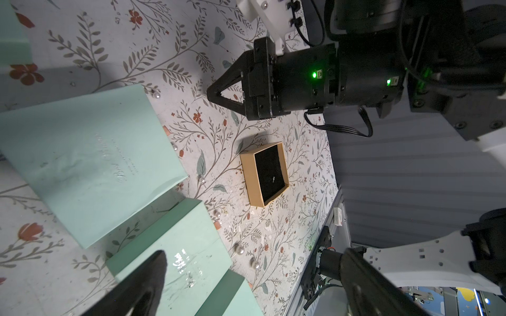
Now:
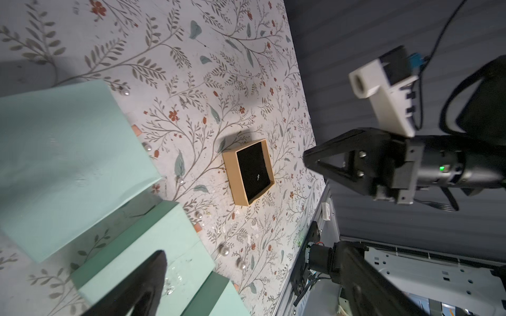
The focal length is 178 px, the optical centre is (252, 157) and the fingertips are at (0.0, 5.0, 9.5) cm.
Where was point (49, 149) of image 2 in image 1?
[94, 147]
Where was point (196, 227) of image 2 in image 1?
[216, 224]
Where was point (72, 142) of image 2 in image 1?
[114, 140]
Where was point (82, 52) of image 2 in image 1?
[121, 58]
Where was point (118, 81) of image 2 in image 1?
[150, 85]
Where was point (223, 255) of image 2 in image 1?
[238, 253]
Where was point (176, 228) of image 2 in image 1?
[199, 224]
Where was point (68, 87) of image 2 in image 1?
[111, 91]
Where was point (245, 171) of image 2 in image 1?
[262, 173]
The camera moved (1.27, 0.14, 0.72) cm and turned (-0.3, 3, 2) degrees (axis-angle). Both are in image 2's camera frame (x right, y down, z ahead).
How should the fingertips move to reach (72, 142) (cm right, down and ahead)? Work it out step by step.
In image 1: (114, 140)
Lens distortion: small
With the camera's turn undone = (114, 140) rotated by (0.3, -3, -2) degrees = (98, 144)
Shift in x = 98 - 72 = 26 px
Pixels from centre = 98 - 252 = -154 px
Depth = (focal length × move right - pixels from centre × move ahead) / shift = (178 × 1.27 - (-154) × 0.72) / 26 = (226.06 - (-110.88)) / 26 = 336.94 / 26 = 13.0 cm
Right of the camera = (x - centre x) × depth / focal length = (72 - 252) × 13.0 / 178 = -13.1 cm
Down from the camera = (y - centre y) × depth / focal length = (142 - 157) × 13.0 / 178 = -1.1 cm
From the fingertips = (right, down, depth) - fingertips = (-13.1, -1.1, 13.0) - (0.0, 5.0, 9.5) = (-13.1, -6.1, 3.5) cm
If I closed now, would that point be between the fingertips? no
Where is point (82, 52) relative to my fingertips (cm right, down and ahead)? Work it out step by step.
In image 1: (121, 58)
Lens distortion: small
With the camera's turn undone = (121, 58) rotated by (0.3, -3, -2) degrees = (102, 58)
Shift in x = 102 - 82 = 20 px
Pixels from centre = 102 - 252 = -150 px
Depth = (focal length × move right - pixels from centre × move ahead) / shift = (178 × 1.27 - (-150) × 0.72) / 20 = (226.06 - (-108)) / 20 = 334.06 / 20 = 16.7 cm
Right of the camera ≈ -16.0 cm
Down from the camera ≈ -9.3 cm
From the fingertips = (right, down, depth) - fingertips = (-16.0, -9.3, 16.7) - (0.0, 5.0, 9.5) = (-16.0, -14.3, 7.2) cm
If I closed now, would that point be between the fingertips? no
